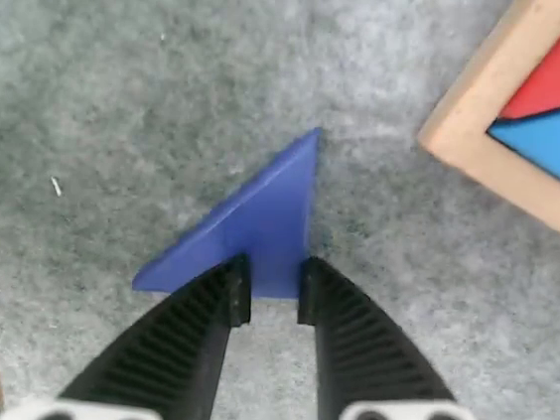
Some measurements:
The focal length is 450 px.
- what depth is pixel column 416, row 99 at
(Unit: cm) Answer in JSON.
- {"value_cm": 11.9}
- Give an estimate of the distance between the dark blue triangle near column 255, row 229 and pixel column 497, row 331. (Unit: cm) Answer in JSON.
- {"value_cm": 8.6}
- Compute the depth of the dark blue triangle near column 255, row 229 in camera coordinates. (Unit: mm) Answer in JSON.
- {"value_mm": 133}
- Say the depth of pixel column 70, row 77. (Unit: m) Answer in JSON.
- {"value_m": 0.115}
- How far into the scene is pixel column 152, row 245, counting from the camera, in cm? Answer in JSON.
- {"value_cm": 13.6}
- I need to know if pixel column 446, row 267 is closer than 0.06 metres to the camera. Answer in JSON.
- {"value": false}
